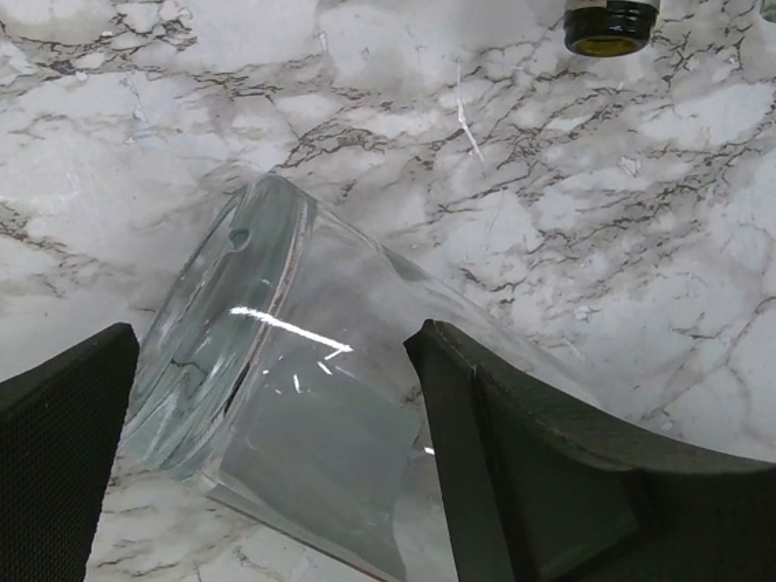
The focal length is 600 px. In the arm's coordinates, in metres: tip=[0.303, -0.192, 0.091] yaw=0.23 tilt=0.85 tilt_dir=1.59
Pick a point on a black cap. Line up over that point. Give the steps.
Black cap: at (608, 30)
Going straight down, the gripper lands at: (236, 301)
Error right in the image ≈ 0.116 m
Error up in the image ≈ 0.092 m
Image right, in the arm's axes = (cos(yaw), sin(yaw)) = (cos(0.23), sin(0.23)) = (0.974, 0.228)
Image up, in the arm's axes = (-sin(yaw), cos(yaw)) = (-0.228, 0.974)
Move = error right × image right + error up × image up = 0.116 × (0.974, 0.228) + 0.092 × (-0.228, 0.974) = (0.092, 0.116) m
Target = tip + move = (0.303, -0.192) + (0.092, 0.116) = (0.395, -0.076) m
Length of the move = √(0.092² + 0.116²) = 0.148 m
Already lined up (within 0.02 m)? 0.148 ≥ 0.02, so no
